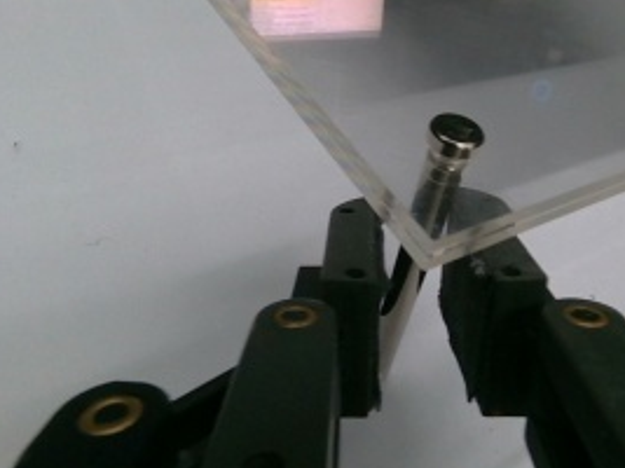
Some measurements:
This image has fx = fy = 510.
pixel (x=8, y=324) observed depth (cm) = 11.0
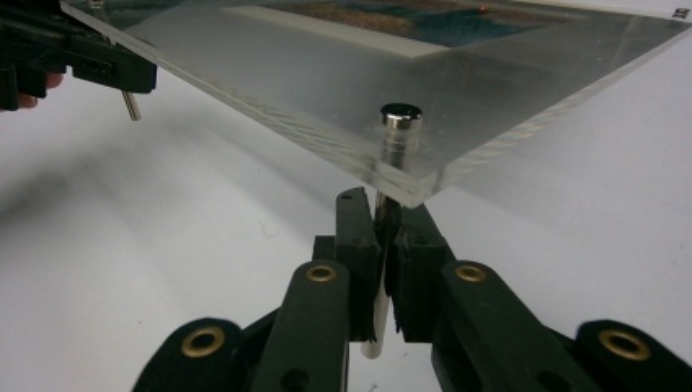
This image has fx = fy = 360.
pixel (x=586, y=183) observed depth (cm) = 18.6
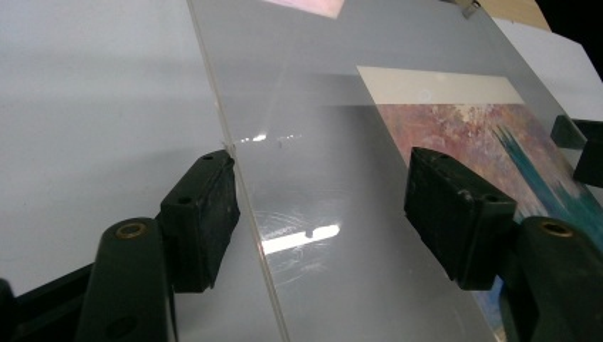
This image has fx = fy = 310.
pixel (x=238, y=60) observed depth (cm) = 14.3
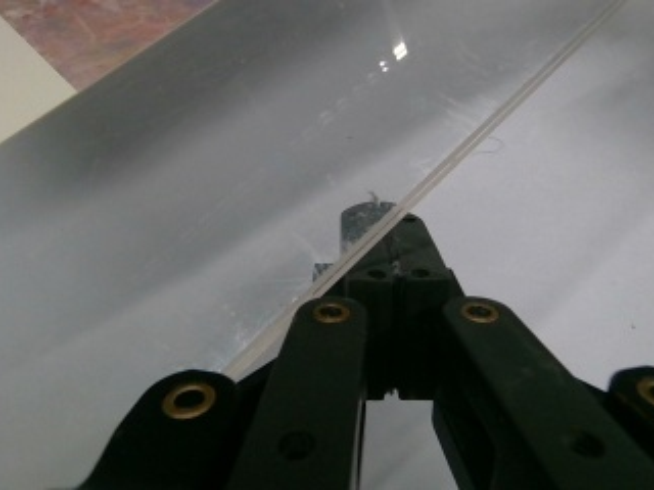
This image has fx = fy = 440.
pixel (x=289, y=66) observed depth (cm) = 17.8
